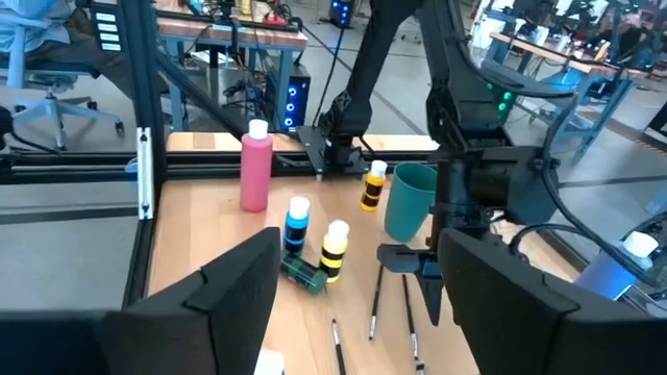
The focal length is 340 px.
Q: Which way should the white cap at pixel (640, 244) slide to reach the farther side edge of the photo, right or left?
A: Left.
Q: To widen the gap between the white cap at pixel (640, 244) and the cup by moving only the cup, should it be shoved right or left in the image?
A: Left.
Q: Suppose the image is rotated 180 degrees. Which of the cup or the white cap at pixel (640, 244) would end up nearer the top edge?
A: The white cap.
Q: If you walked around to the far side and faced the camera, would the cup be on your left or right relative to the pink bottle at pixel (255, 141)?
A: Left.
